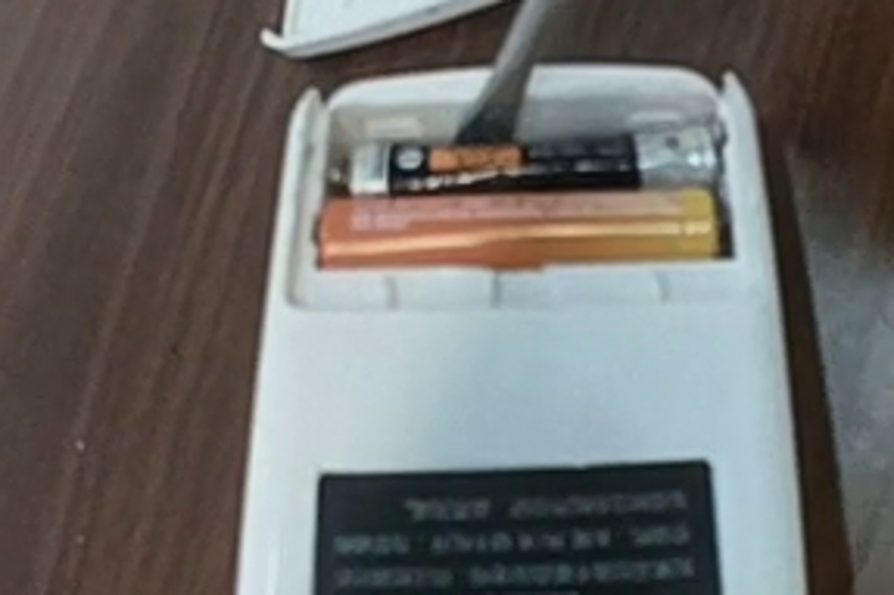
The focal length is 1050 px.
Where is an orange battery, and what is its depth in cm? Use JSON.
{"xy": [506, 232], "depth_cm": 10.8}
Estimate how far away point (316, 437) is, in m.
0.097
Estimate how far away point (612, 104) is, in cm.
11.9
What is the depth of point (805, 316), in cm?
11.7
